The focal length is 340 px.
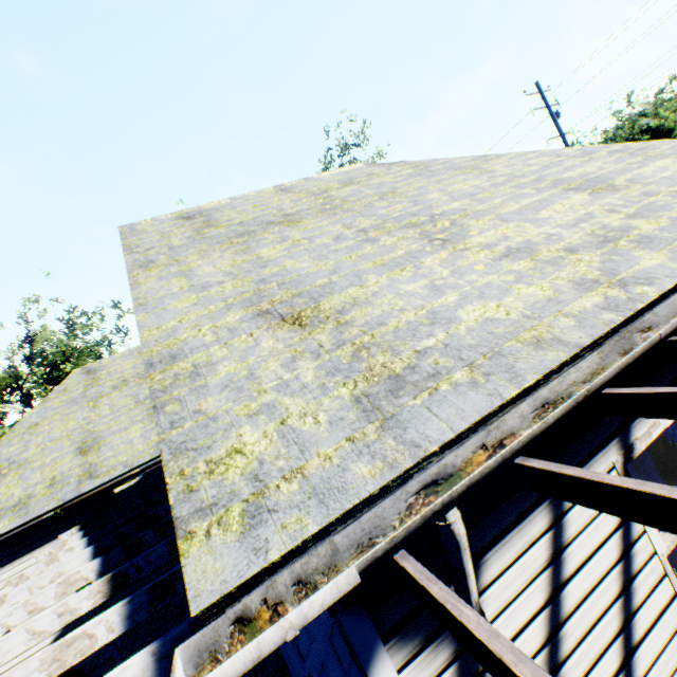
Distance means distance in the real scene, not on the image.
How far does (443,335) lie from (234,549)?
1806 mm

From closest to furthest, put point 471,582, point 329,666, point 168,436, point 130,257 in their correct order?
point 471,582, point 168,436, point 329,666, point 130,257

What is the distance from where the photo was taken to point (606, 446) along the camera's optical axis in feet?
7.96

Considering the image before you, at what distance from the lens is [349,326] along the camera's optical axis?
8.84 feet

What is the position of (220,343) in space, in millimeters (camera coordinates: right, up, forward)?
(-957, -39, 2746)

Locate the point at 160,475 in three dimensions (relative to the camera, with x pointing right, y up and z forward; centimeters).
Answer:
(-418, -321, 794)

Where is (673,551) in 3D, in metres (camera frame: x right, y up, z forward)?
(2.92, -1.86, 2.95)

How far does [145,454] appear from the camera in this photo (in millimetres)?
10031

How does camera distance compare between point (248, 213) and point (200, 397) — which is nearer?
point (200, 397)

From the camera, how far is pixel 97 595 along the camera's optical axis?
2.87m

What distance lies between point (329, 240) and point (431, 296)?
192cm

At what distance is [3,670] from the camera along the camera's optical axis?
330 inches

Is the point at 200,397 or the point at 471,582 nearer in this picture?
the point at 471,582

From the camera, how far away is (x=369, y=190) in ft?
20.1

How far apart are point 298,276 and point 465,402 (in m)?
2.26

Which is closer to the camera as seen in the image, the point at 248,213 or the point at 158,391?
the point at 158,391

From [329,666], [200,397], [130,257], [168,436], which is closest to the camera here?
[168,436]

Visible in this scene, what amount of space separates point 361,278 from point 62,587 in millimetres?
4317

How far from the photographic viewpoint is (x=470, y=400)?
1.92m

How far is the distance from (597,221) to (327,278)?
301 centimetres

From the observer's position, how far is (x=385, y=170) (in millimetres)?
7359

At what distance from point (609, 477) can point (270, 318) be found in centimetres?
243

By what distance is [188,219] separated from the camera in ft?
20.4
